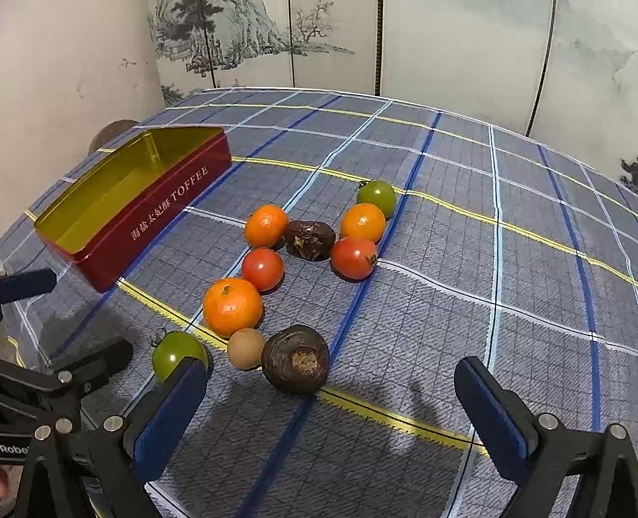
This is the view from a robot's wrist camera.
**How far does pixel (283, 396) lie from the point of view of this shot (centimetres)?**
16.2 cm.

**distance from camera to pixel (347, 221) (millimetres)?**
Depth: 232 mm.

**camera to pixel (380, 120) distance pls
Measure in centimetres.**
Pixel (380, 120) sits about 45.2 cm away.

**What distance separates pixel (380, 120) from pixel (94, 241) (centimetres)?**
Roughly 44.4 cm in a straight line.

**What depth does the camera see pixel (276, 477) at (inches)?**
I'd estimate 5.0 in.

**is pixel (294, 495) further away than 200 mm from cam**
No.

